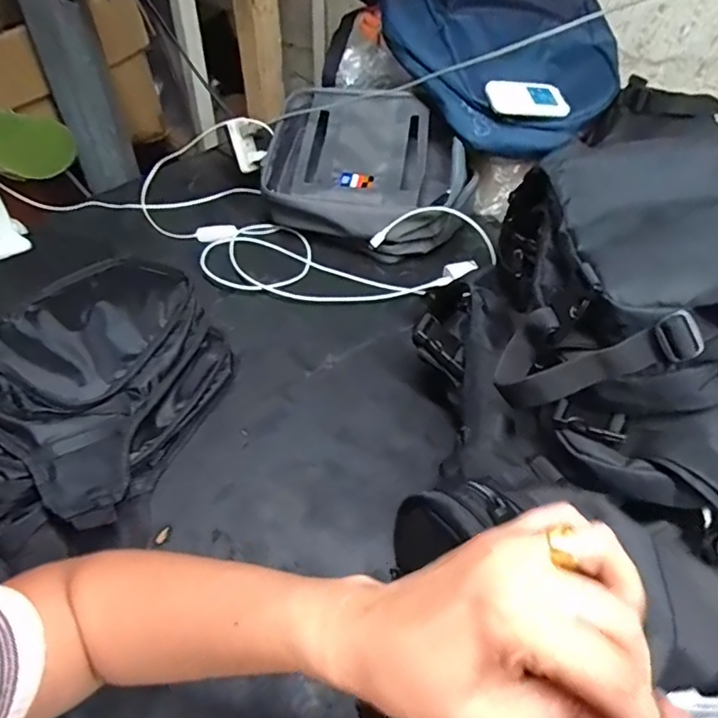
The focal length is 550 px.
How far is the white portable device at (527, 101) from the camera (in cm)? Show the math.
Edges: (487, 97), (567, 102)
Physical size ≈ 11.0 cm
Apparent size = √((567 − 487)² + (102 − 97)²) = 80 px
Depth = focal length × physical size / apparent size = 550 × 11.0 / 80 = 75.6 cm
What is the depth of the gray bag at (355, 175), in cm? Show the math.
Edges: (261, 176), (476, 176)
Physical size ≈ 32.1 cm
Apparent size = 476 − 261 = 215 px
Depth = focal length × physical size / apparent size = 550 × 32.1 / 215 = 82.1 cm
